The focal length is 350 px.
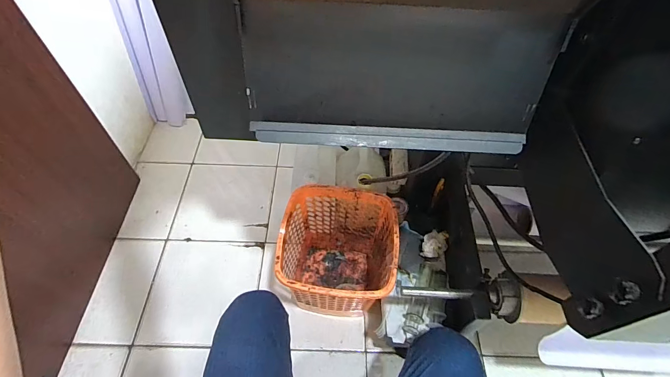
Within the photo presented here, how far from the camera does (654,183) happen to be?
32.3 cm

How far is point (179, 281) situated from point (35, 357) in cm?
34.4

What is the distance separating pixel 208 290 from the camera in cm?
101.2

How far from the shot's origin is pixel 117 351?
90.7cm

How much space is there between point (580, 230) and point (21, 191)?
1026 millimetres

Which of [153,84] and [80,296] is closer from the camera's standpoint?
[80,296]

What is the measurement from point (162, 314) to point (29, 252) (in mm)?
349

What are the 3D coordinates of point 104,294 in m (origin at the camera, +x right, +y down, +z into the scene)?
(-0.666, 0.306, 1.001)

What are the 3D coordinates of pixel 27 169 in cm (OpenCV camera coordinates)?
(-67.2, -4.2, 75.7)

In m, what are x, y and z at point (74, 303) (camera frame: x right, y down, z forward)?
(-0.697, 0.307, 0.927)

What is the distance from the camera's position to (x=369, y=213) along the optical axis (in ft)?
3.041

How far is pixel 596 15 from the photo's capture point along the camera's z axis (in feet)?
1.240

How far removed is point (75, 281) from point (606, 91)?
1.180 meters

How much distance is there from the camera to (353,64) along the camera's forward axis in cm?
47.4

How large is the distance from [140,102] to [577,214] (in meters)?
1.415

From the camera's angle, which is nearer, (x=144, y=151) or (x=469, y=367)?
(x=469, y=367)

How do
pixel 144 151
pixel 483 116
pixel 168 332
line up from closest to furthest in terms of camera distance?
pixel 483 116 < pixel 168 332 < pixel 144 151

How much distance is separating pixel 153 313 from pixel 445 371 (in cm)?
79.4

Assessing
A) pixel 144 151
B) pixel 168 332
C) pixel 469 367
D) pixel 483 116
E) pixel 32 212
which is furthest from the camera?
pixel 144 151

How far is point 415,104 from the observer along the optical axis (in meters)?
0.473

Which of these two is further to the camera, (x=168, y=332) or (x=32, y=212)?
(x=168, y=332)

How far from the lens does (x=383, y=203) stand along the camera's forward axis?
86.9 centimetres

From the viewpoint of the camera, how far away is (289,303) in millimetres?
1011
